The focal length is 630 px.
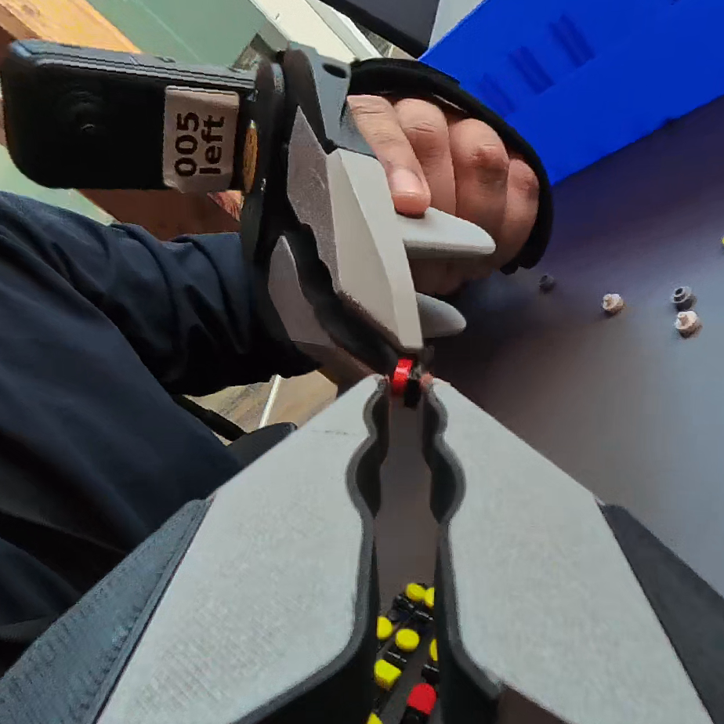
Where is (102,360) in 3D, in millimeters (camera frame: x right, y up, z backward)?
(-151, -3, -387)

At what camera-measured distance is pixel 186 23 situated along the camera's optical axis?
4405 mm

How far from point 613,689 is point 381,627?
0.161 metres

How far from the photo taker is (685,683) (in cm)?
6.3

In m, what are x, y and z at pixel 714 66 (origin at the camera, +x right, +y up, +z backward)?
(0.157, 0.127, -0.288)

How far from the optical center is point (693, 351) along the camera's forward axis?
0.715ft

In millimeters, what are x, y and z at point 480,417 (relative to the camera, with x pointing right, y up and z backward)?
(22, -11, -116)

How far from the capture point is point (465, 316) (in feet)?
1.183

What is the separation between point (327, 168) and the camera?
0.182 meters

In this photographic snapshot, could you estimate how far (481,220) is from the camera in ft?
0.805

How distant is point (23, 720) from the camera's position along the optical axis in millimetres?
63

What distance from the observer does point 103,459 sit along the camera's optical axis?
13.78 inches

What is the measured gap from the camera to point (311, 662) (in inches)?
2.66
